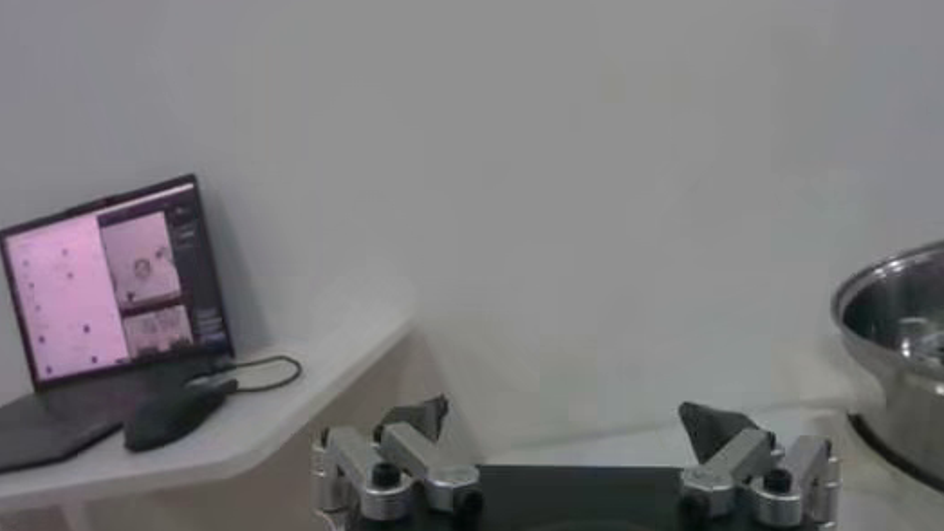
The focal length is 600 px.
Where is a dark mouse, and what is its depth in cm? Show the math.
Pixel: (172, 414)
Edges: (124, 440), (236, 384)
Apparent size = √((236 − 124)² + (440 − 384)²) = 125 px
True size ≈ 12.4 cm
Distance = focal length × true size ÷ apparent size = 600 × 12.4 ÷ 125 = 59.5 cm
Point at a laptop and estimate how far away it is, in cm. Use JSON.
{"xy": [112, 277], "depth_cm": 84.0}
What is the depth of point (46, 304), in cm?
86.8
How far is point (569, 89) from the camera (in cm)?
71.5
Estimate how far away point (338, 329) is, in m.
0.825
